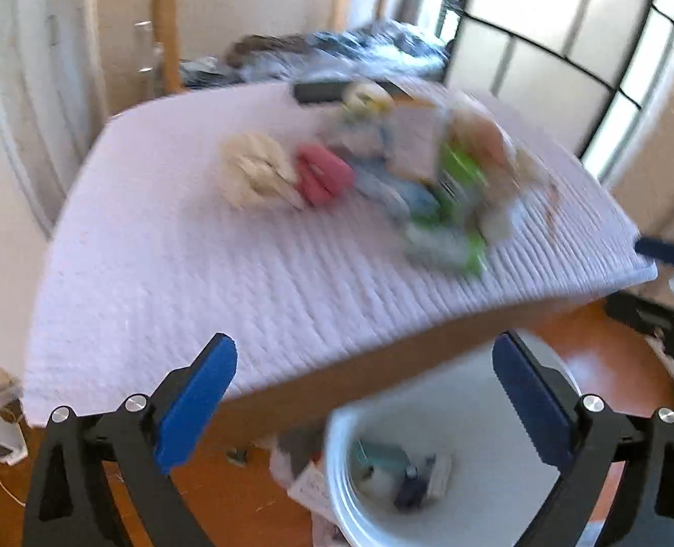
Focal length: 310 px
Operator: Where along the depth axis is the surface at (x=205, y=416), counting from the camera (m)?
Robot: 0.09
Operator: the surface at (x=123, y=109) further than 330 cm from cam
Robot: no
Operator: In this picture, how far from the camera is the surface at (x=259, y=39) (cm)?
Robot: 167
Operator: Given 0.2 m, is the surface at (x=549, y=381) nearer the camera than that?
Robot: yes
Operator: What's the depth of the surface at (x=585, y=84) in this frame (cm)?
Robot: 74
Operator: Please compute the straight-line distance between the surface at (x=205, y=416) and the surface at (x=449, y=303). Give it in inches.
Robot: 6
